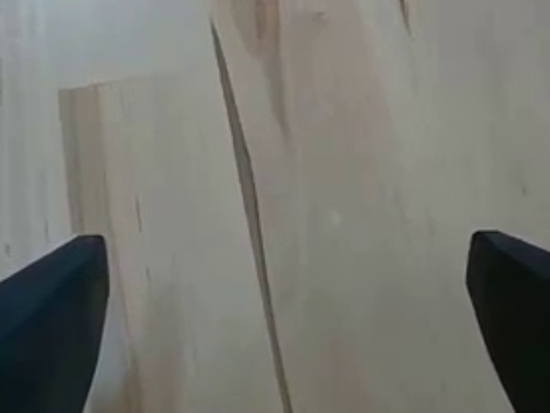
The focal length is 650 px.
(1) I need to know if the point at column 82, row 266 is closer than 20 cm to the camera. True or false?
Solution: True.
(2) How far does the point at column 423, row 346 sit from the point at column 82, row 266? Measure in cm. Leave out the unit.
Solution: 10.0
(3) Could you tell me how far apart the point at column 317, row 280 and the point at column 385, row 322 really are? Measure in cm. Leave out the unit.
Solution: 1.9
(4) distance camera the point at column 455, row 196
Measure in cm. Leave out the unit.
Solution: 17.5
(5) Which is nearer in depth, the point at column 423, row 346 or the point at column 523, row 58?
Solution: point at column 423, row 346
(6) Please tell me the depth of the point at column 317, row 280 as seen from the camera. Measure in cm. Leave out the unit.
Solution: 16.5
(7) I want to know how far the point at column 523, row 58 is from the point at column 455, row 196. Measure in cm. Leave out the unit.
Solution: 4.9
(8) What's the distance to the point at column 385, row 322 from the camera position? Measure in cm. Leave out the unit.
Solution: 16.4
